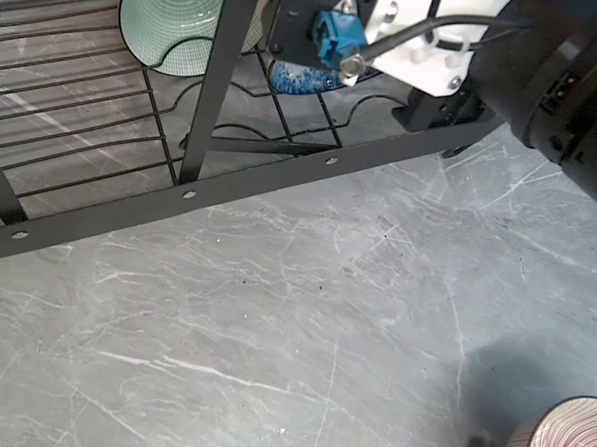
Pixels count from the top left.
Input: Work out how far the spot at (320, 56) is from the camera's viewpoint. Spell it out.
Output: Seventeen centimetres
Input: Work out how far the spot at (99, 114) is from the camera's viewpoint. Spell it out.
Output: Thirty-three centimetres
Input: Work out how far the dish rack at (156, 210) is from the camera's viewpoint. Spell it out.
Output: Twenty-eight centimetres
Input: Work out how far the spot at (373, 360) is from the camera's viewpoint. Spell it out.
Output: Thirty-five centimetres
Input: Work out how far the spot at (292, 366) is from the camera's viewpoint. Spell it out.
Output: Thirty-three centimetres
